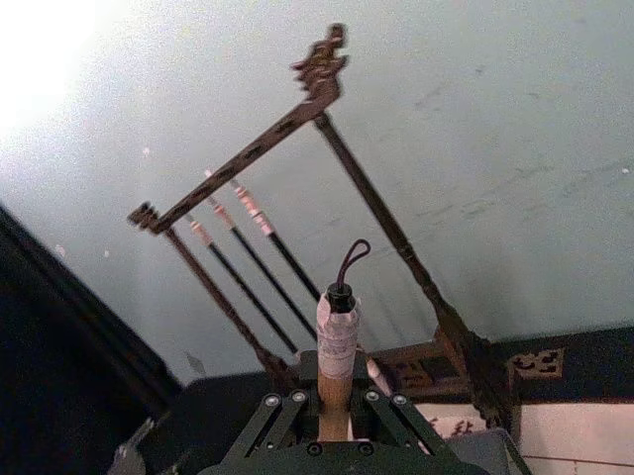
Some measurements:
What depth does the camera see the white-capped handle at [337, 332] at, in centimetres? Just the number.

12.4

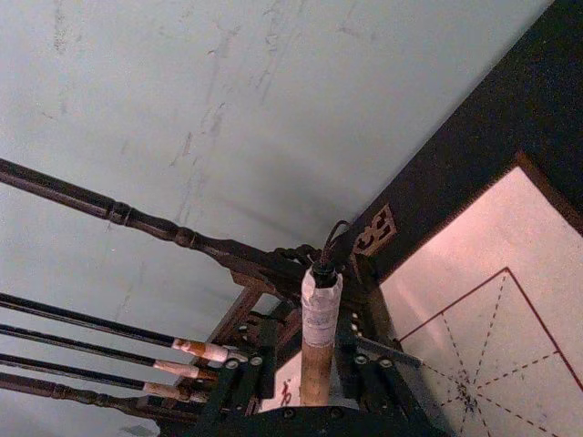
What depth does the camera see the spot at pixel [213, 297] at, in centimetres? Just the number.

46.4

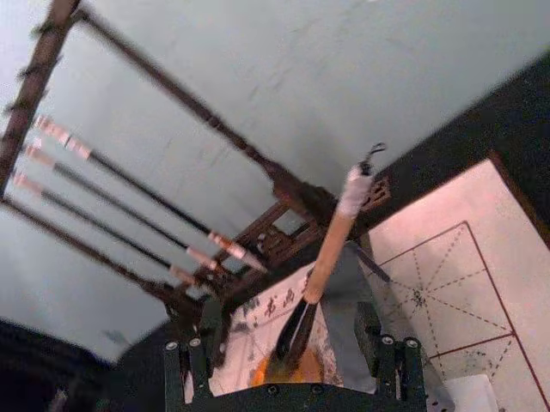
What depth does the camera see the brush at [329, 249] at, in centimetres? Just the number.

23.4

